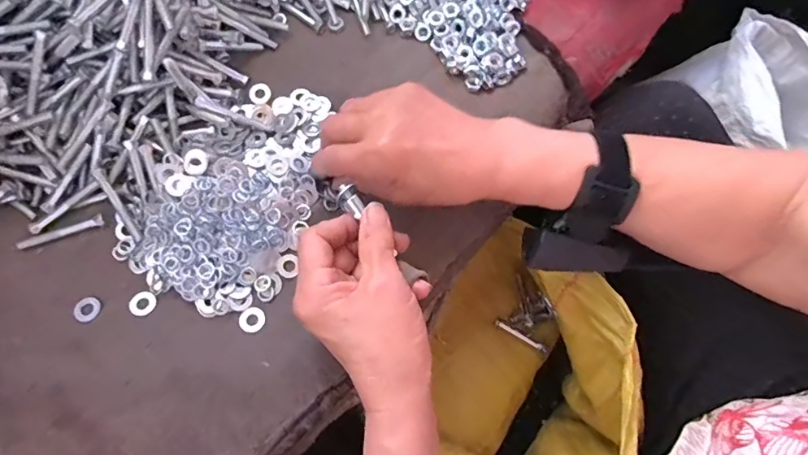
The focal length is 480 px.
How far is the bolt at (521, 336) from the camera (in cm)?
47.0
